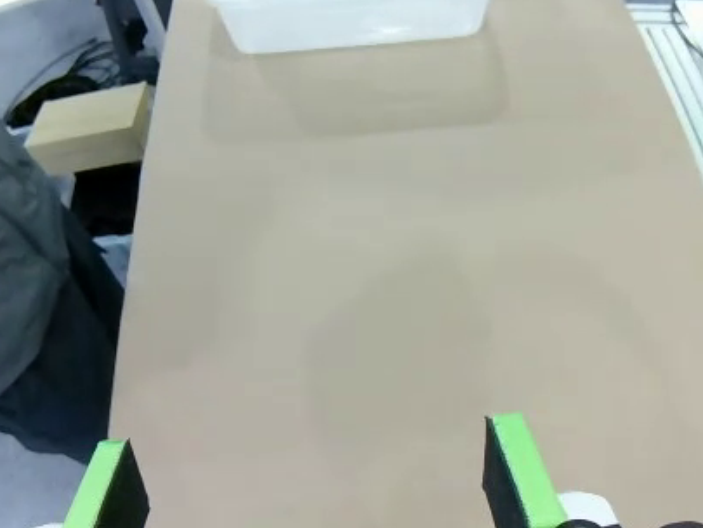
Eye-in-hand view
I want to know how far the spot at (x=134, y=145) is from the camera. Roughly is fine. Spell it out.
One hundred sixty-one centimetres
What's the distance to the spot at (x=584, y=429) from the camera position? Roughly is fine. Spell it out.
Forty-nine centimetres
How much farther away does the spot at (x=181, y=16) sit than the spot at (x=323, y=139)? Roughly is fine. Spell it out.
Twelve centimetres
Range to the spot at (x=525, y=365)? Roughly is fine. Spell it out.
Fifty-two centimetres
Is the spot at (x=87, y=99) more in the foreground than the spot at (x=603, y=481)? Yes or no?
No
